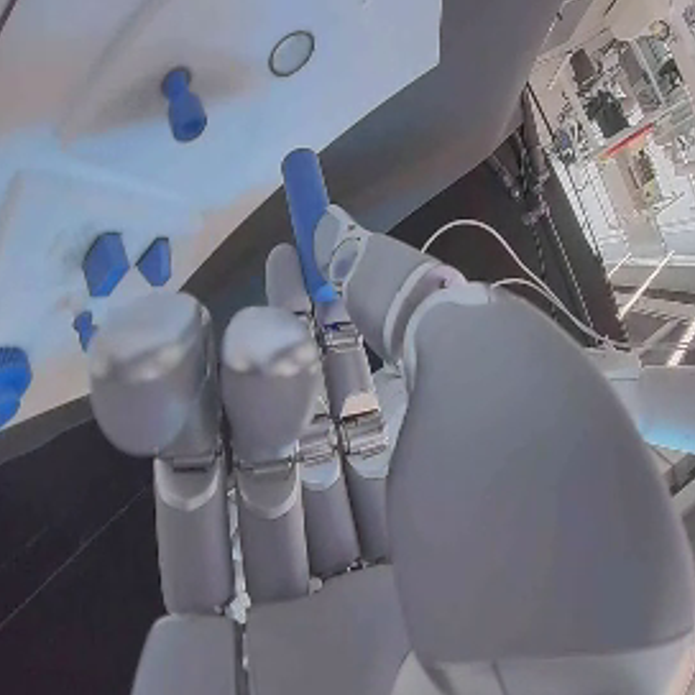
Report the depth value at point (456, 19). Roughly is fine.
About 0.17 m
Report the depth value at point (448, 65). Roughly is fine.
About 0.22 m
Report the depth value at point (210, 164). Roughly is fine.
About 0.17 m
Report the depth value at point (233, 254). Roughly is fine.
About 0.29 m
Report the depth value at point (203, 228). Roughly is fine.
About 0.22 m
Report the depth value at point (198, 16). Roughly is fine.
About 0.09 m
